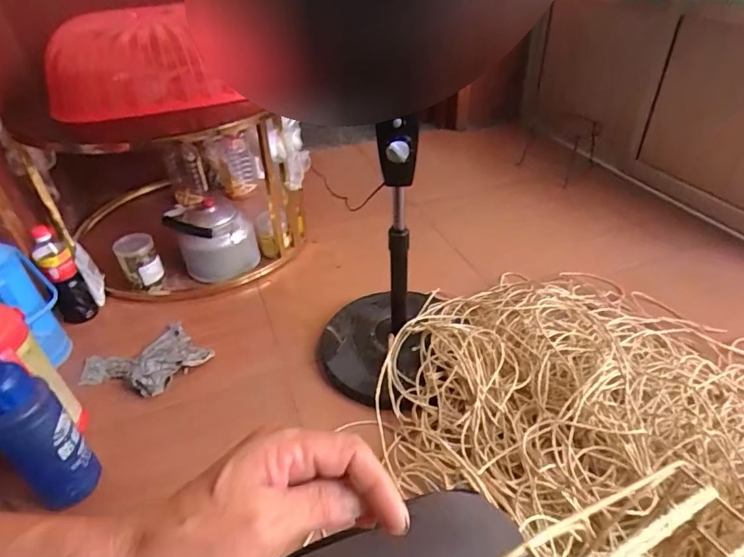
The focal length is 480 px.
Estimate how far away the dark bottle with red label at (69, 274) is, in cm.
114.7
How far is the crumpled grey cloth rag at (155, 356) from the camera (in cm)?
112.2
